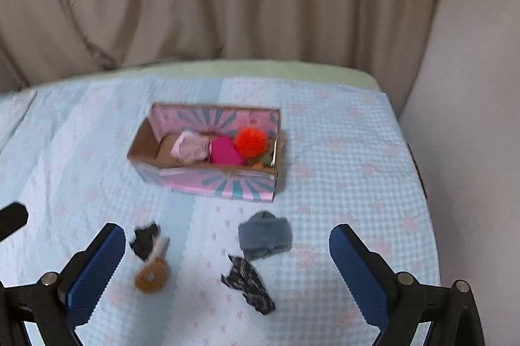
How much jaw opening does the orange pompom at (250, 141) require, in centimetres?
7.5 centimetres
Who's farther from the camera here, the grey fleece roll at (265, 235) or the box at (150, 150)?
the box
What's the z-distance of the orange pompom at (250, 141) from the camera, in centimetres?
52.6 centimetres
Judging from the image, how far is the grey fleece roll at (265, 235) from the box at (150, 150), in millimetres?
341 millimetres
